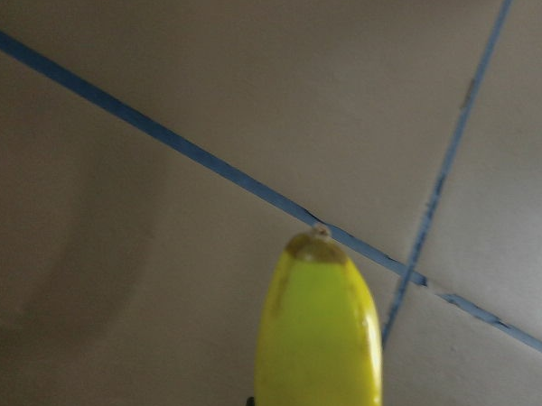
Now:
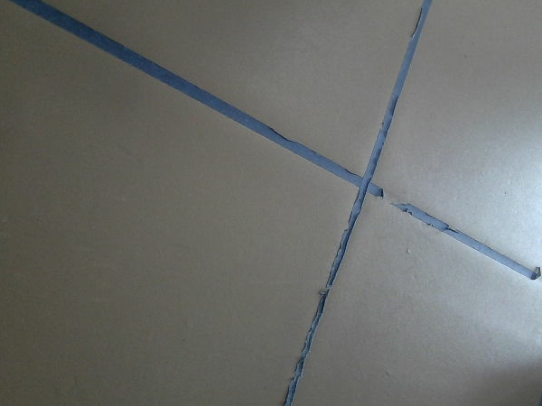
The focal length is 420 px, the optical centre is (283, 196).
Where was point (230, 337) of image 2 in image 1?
out of view
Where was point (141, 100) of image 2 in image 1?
[266, 235]
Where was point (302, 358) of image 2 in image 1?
out of view
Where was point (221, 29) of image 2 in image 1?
[345, 152]
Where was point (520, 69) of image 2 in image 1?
out of view
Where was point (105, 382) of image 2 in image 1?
out of view
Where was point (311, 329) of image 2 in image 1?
out of view
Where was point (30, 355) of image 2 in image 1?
out of view
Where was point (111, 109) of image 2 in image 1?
[237, 247]
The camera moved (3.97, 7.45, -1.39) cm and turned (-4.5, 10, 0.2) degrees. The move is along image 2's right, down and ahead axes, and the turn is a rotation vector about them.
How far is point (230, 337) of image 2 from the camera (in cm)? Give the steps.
In image 1: out of view, so can't triangulate
Depth by eye ≈ 34.5 cm
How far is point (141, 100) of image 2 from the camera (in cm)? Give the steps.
In image 1: (266, 235)
Lens distortion: small
Without the rotation = (266, 235) rotated by (4.5, -10, -0.2) degrees = (192, 203)
Parallax in y = 203 - 100 = 103 px
Pixels from centre = 203 - 196 = 7 px
Depth = (focal length · move down - pixels from centre · move ahead) / parallax = (420 · 7.45 - 7 · (-1.39)) / 103 = (3129 - (-9.73)) / 103 = 3138.73 / 103 = 30.5 cm
